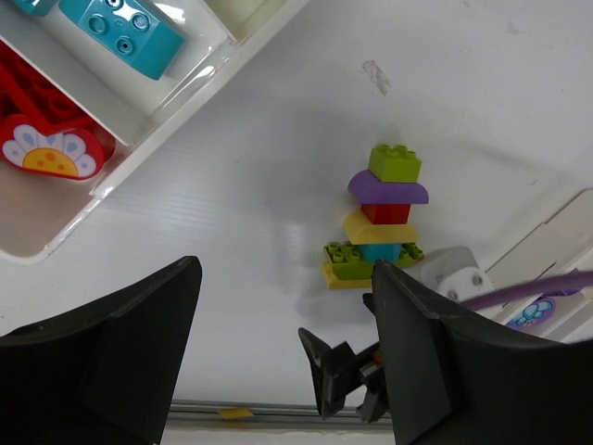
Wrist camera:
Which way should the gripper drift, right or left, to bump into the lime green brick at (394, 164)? right
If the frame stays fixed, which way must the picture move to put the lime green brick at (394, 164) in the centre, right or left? left
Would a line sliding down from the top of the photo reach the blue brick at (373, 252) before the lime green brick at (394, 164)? no
